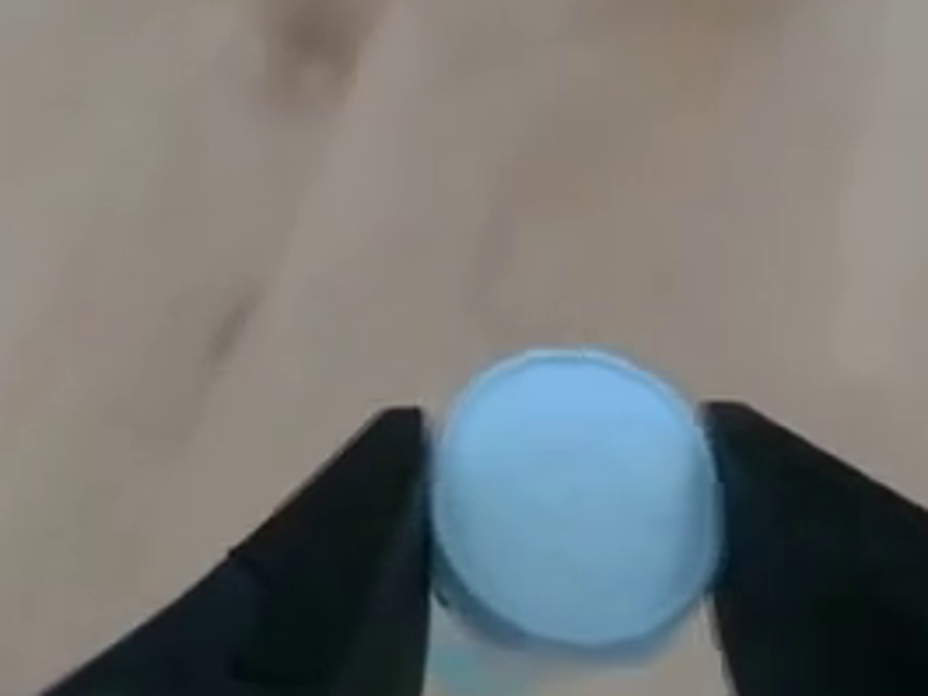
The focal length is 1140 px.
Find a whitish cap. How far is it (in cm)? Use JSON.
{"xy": [569, 494], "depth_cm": 10.0}
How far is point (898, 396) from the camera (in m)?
0.29
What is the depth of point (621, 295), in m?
0.30
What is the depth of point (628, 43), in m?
0.34
